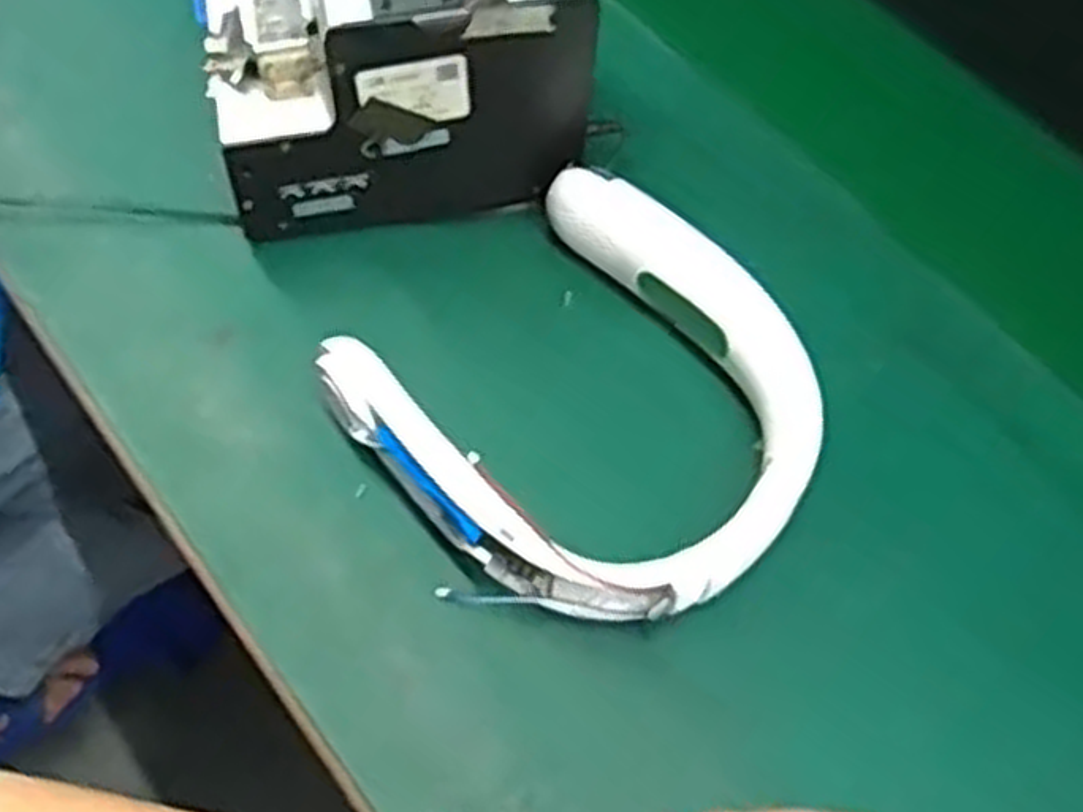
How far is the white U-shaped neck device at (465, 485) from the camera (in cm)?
55.1
